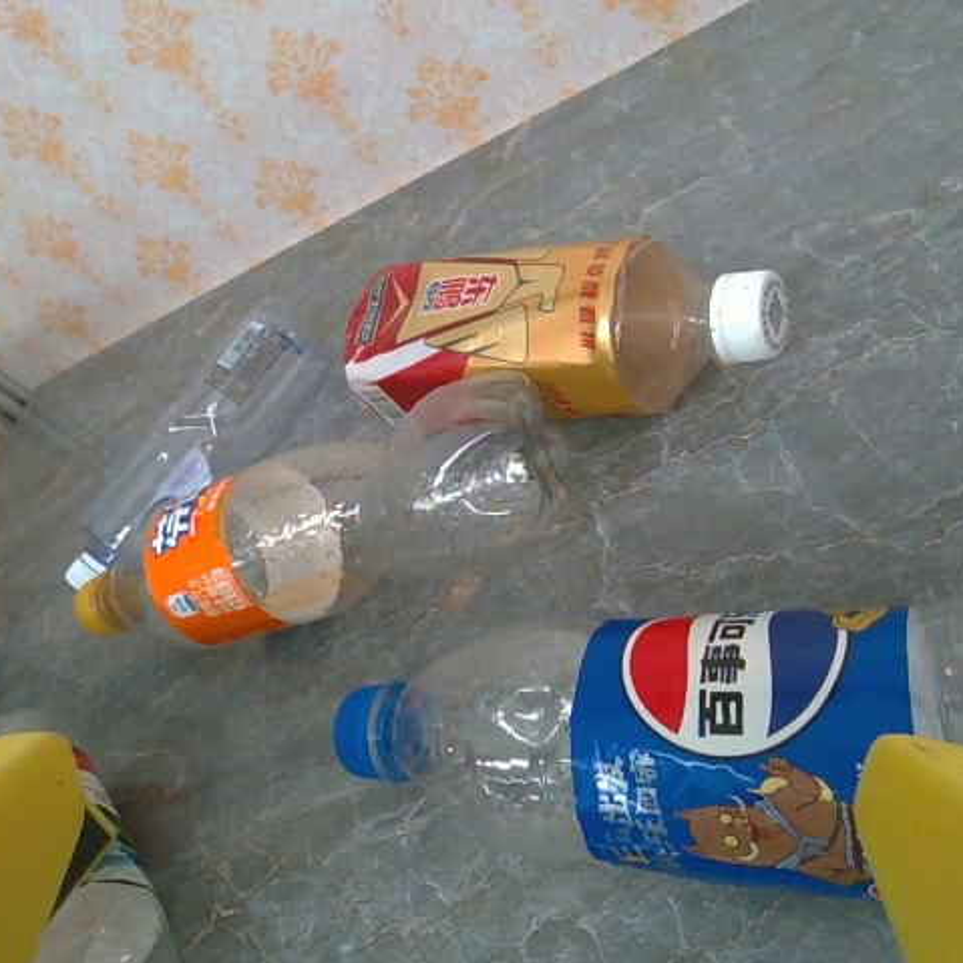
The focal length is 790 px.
<question>Which word wrongly describes where the white cap at [746, 300] is relative to the yellow cap at [93, 602], right or left?</question>
<answer>left</answer>
<question>If depth keying removed only the more distant of the yellow cap at [93, 602] and the Pepsi bottle at [684, 744], would the Pepsi bottle at [684, 744] stay in the picture?</question>
<answer>yes</answer>
<question>If the yellow cap at [93, 602] drifted to the right in the image and the white cap at [746, 300] didn't move, would the two get closer horizontally?</question>
<answer>yes</answer>
<question>When handing tools across in bottom-to-top image order, which of the yellow cap at [93, 602] or the white cap at [746, 300] passes over last?</question>
<answer>the white cap</answer>
